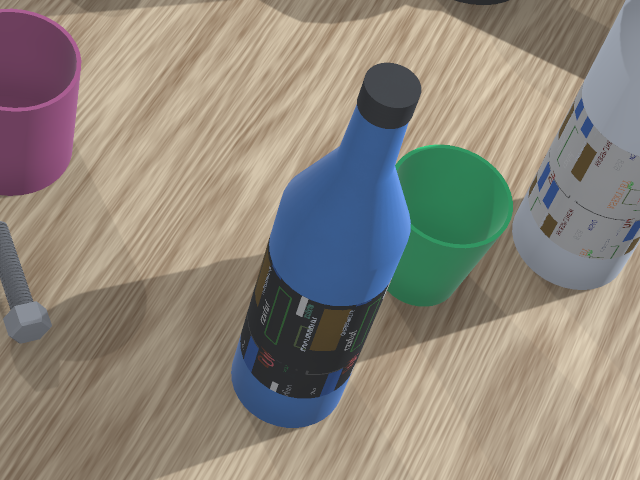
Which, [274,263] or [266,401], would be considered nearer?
[274,263]

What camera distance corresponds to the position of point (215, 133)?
1121 mm

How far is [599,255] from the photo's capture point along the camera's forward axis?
3.504 feet

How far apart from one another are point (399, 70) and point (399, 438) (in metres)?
0.31

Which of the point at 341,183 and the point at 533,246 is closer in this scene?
the point at 341,183

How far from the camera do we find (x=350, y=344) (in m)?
0.92

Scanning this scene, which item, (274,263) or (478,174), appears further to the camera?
(478,174)

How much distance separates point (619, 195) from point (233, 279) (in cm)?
26.7

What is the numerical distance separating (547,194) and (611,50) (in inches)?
5.44

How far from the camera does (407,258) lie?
101.9cm

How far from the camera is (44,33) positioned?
1.04 metres

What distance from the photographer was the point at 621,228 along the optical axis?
1.04m

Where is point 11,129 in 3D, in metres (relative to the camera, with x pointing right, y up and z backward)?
(-0.201, 0.072, -0.994)

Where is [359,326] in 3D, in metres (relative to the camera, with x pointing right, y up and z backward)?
(0.023, -0.051, -0.904)

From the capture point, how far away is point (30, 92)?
1.09m

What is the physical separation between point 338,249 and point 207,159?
0.29 m

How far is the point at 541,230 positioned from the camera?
107.7 cm
